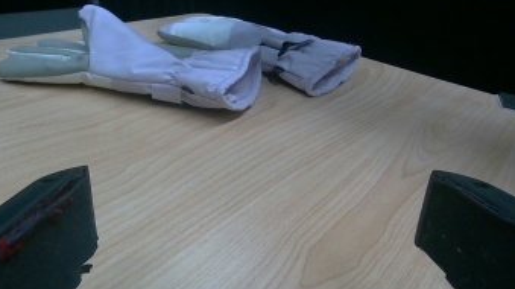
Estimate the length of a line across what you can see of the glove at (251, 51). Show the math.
Physical size ≈ 24.1 cm
Edge pixels: (158, 29), (349, 74)
Size in the image = √((349 − 158)² + (74 − 29)²) = 196 px
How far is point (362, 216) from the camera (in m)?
0.193
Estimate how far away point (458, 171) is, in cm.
23.8
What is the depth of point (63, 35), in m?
0.454
